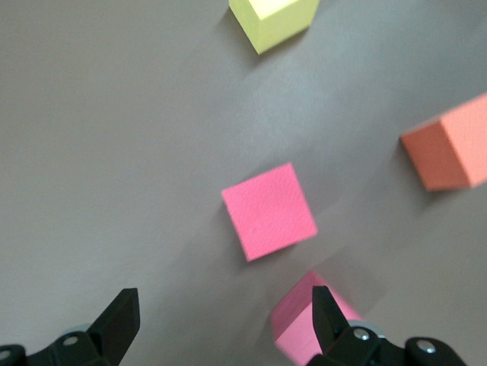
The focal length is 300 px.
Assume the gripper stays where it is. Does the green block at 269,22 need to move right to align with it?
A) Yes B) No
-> B
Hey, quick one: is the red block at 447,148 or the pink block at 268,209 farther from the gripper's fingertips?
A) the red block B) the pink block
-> A
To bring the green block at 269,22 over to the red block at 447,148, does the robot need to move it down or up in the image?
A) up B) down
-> B
